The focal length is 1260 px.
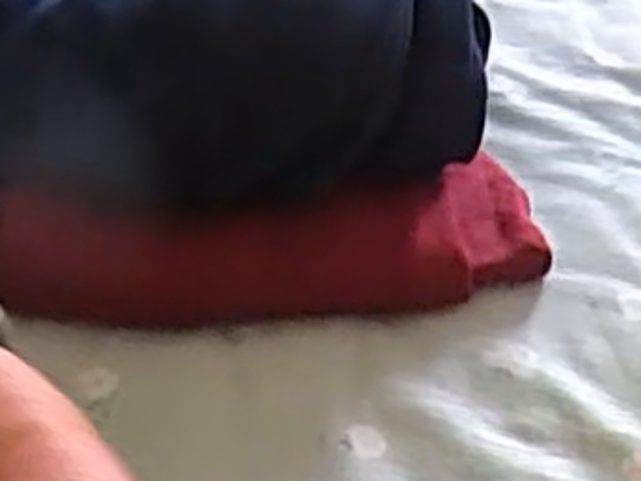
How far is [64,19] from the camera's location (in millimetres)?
533

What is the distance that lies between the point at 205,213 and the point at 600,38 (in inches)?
11.60

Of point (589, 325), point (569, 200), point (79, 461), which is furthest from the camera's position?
point (569, 200)

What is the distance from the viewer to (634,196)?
2.077 feet

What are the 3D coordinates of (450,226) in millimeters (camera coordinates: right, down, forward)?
(57, -6, 563)

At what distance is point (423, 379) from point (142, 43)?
0.614ft

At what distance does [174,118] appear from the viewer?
0.549m

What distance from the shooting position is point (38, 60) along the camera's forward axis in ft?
1.755

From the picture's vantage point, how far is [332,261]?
566mm

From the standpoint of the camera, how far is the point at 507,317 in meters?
0.561

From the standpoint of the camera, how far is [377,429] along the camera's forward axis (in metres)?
0.512

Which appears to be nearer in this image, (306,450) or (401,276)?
(306,450)

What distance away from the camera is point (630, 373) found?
21.03 inches

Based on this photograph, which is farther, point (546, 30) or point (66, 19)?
point (546, 30)

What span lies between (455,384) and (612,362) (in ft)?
0.223

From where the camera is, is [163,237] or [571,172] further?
[571,172]

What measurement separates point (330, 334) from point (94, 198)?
0.396ft

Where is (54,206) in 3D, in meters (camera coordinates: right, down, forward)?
(-0.117, -0.015, 0.549)

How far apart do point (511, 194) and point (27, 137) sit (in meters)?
0.228

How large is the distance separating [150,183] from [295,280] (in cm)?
7.9

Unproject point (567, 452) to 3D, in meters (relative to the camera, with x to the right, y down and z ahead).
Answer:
(0.097, 0.084, 0.505)

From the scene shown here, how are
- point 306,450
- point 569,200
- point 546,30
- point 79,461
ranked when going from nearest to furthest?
point 79,461
point 306,450
point 569,200
point 546,30

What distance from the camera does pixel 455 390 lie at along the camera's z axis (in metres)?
0.526
